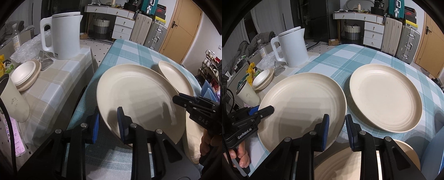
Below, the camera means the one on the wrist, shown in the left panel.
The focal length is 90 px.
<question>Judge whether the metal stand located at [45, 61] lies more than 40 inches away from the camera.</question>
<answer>nope</answer>
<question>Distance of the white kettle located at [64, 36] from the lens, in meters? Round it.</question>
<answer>0.32 meters</answer>
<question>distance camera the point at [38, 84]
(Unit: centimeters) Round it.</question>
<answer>26 centimeters</answer>
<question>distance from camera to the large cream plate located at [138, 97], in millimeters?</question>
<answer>177 millimeters</answer>
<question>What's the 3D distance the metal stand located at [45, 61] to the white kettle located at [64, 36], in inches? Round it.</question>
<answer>7 inches</answer>
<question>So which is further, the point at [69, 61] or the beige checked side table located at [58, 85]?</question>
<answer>the point at [69, 61]</answer>
